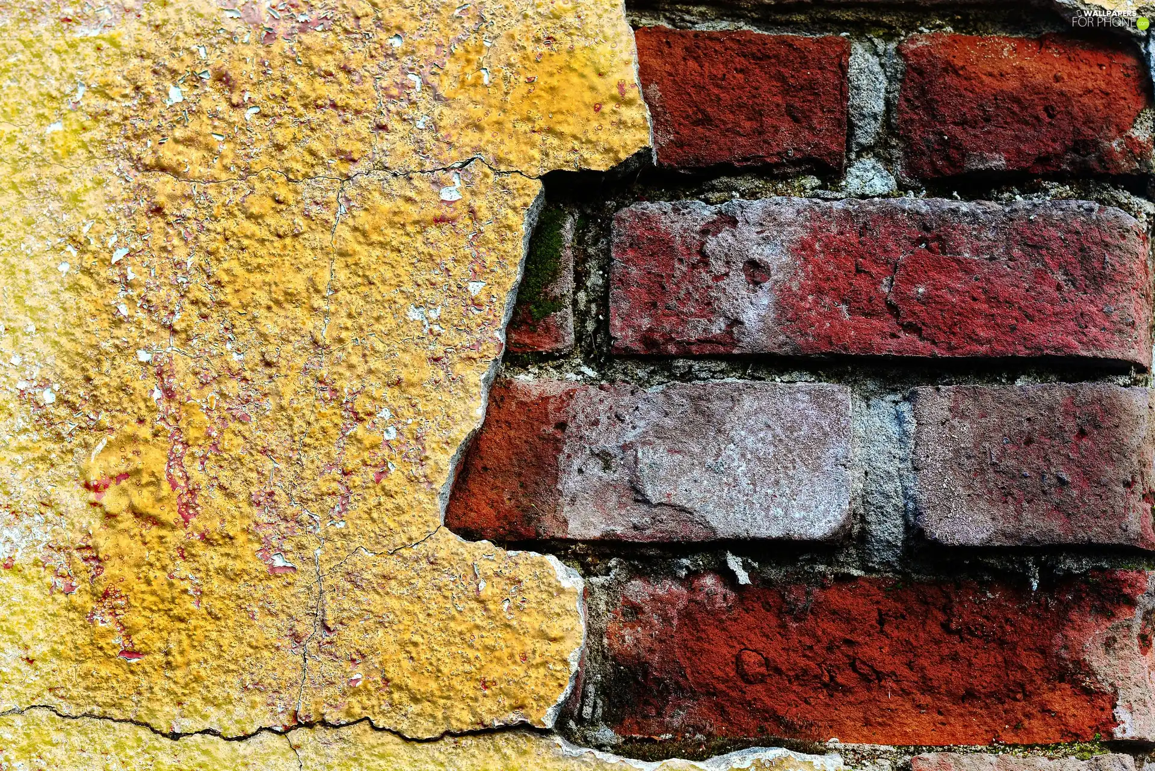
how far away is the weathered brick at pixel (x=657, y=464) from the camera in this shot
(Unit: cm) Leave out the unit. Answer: 48.6
